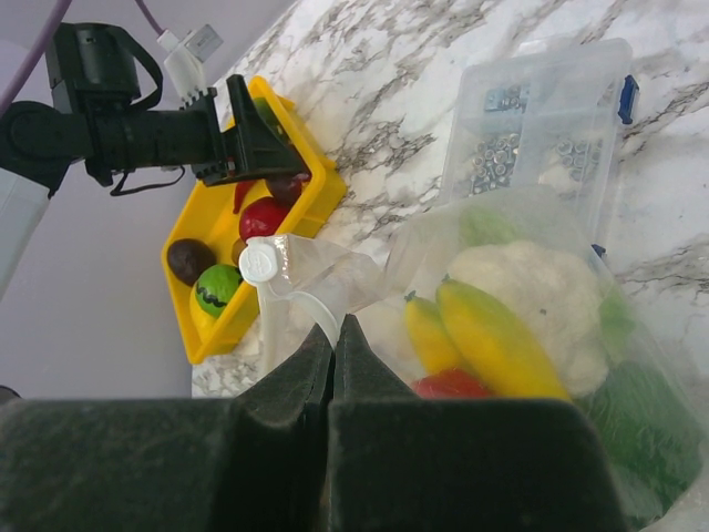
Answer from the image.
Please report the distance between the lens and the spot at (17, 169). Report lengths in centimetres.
34.2 cm
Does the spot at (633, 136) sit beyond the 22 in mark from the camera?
no
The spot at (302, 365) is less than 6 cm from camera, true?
no
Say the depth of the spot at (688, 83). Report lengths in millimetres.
305 mm
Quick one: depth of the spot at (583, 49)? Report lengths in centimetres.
34.2 cm
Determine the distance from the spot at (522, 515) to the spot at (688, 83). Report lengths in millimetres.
384 mm
